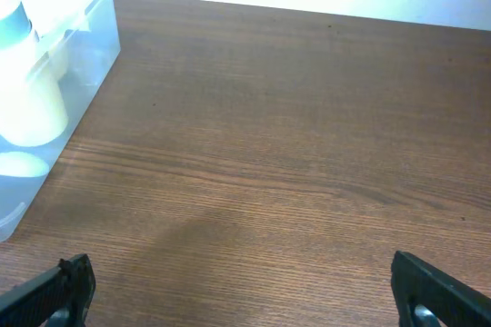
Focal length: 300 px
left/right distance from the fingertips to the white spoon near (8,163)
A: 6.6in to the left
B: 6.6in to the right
A
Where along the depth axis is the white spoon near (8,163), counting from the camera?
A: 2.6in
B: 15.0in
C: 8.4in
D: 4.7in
C
